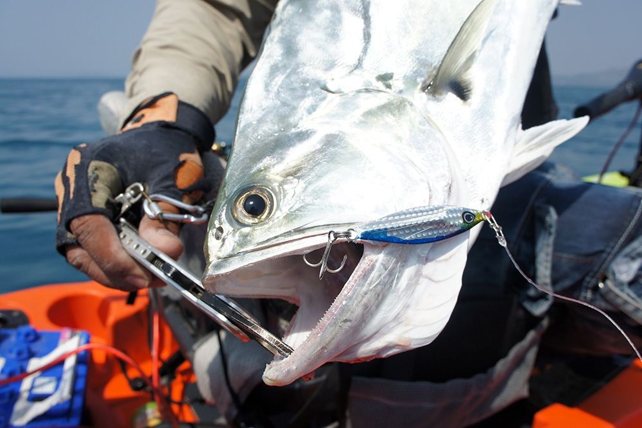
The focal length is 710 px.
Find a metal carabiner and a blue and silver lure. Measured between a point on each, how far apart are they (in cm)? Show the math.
Metal carabiner: pixel (163, 215), depth ≈ 45.0 cm
Blue and silver lure: pixel (406, 229), depth ≈ 37.2 cm
Gap across the image ≈ 14.4 cm
Depth gap = 45.0 - 37.2 = 7.8 cm
Distance = √(gap across the image² + depth gap²) = √(14.4² + 7.8²) = 16.4 cm
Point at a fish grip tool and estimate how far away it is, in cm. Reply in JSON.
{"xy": [192, 283], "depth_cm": 42.8}
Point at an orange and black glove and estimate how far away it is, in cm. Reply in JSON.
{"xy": [121, 166], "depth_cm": 47.9}
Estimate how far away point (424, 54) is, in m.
0.455
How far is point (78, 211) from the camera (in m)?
0.446
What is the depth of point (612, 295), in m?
0.568
